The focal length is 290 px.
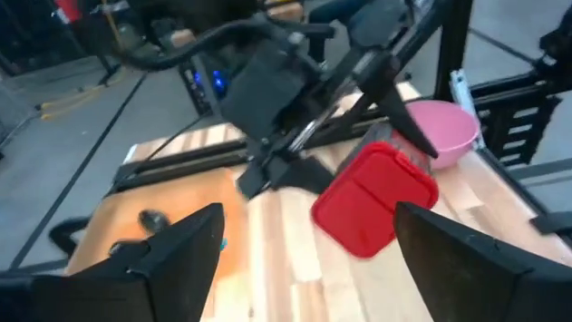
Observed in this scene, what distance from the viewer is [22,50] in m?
4.411

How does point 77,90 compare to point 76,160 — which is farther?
point 77,90

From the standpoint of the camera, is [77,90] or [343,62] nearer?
[343,62]

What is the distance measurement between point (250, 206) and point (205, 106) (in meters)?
2.190

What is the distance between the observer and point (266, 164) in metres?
0.239

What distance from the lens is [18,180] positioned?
2.596 metres

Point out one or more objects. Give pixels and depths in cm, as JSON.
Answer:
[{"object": "red lid", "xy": [376, 198], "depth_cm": 16.4}]

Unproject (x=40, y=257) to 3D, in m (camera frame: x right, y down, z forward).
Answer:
(-1.536, 0.600, 1.814)

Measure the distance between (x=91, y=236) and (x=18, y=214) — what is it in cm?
240.9

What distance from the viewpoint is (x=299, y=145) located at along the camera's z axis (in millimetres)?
240

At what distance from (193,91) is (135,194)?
2077mm

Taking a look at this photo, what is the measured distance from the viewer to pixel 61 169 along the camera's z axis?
8.495ft

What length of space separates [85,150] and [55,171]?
30.5 cm

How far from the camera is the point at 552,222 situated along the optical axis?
1.297ft

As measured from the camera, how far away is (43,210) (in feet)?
7.133

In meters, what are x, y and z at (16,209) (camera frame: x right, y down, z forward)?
(-2.088, 0.379, 2.257)

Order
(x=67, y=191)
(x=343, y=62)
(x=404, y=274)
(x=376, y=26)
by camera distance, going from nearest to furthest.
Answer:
(x=376, y=26) → (x=343, y=62) → (x=404, y=274) → (x=67, y=191)

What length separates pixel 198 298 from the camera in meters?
0.082
